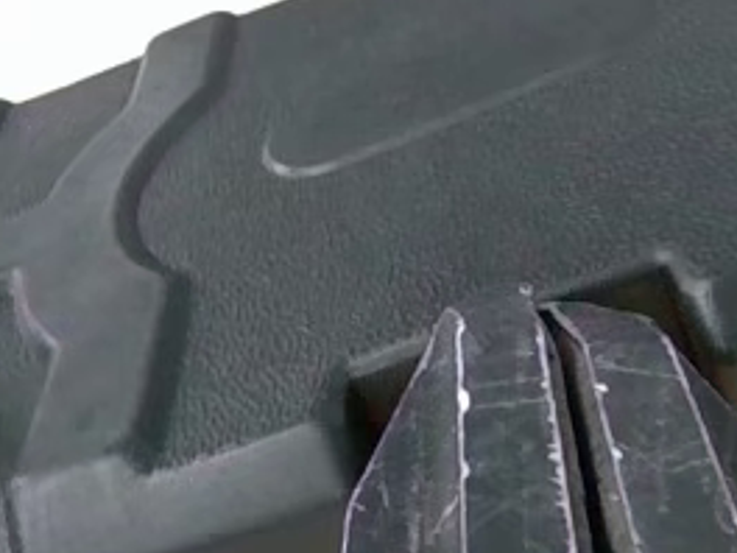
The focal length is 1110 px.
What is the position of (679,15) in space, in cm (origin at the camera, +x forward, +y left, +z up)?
(14.4, -4.1, 3.5)

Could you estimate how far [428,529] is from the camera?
6.8cm

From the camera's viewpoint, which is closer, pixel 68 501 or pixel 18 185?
pixel 68 501

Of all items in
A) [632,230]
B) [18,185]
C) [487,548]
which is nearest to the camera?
[487,548]

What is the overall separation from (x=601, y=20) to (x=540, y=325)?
69mm

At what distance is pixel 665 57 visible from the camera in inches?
5.41

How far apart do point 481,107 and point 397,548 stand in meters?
0.09

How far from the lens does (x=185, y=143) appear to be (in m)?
0.18

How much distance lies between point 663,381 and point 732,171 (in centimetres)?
4.1

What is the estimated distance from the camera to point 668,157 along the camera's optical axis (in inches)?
4.80

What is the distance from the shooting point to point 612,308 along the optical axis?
0.11 m

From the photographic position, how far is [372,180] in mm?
147

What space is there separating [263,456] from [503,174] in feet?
0.14

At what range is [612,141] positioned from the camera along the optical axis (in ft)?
0.42

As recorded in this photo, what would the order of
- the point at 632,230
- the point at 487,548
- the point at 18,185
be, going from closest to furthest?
the point at 487,548 < the point at 632,230 < the point at 18,185

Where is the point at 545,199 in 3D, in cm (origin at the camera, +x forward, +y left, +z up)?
(12.3, -2.0, 0.9)

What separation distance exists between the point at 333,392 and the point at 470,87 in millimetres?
53

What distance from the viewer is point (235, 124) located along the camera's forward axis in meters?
0.17

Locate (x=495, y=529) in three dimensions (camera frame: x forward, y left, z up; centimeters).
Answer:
(6.4, -0.7, -1.5)

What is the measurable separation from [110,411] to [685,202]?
6.8 centimetres

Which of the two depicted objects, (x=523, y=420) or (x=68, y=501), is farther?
(x=68, y=501)

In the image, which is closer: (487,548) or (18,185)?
(487,548)

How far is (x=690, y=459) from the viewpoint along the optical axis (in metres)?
0.07
